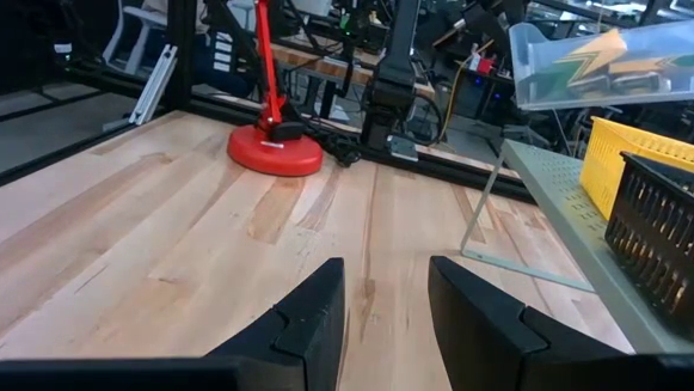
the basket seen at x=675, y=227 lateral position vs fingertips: 12.9 cm to the right
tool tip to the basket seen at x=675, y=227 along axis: 6.1 cm
